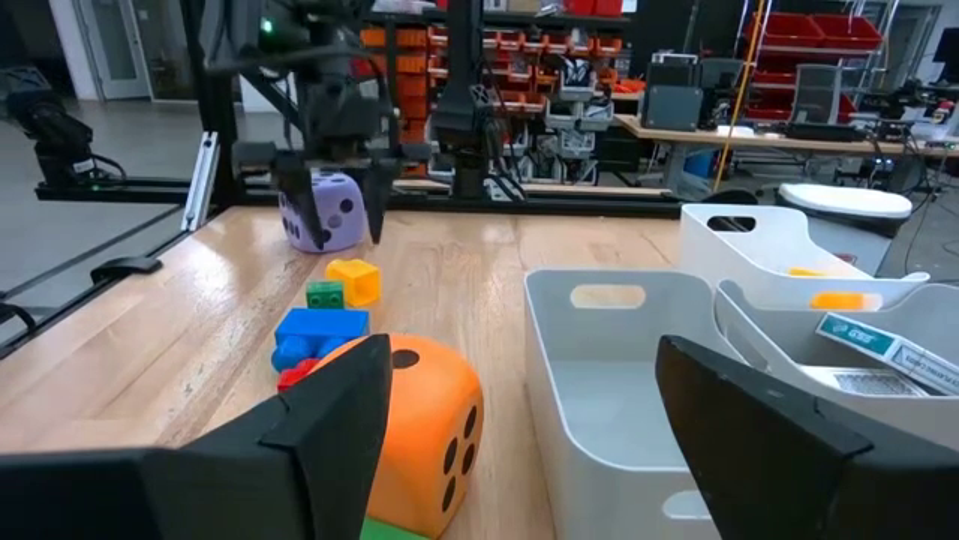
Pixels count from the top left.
Subtracting the camera distance of the orange block at (x=435, y=425) from that of the green block at (x=324, y=291), is the result negative or positive?
(1) positive (2) negative
1
Would you be wrong to say the white bin at (x=730, y=260) is in neither the centre nor the right of the picture?
(1) no (2) yes
2
Which way should the camera pan to push the white bin at (x=730, y=260) further from the centre of the view, right or left?
(1) left (2) right
1
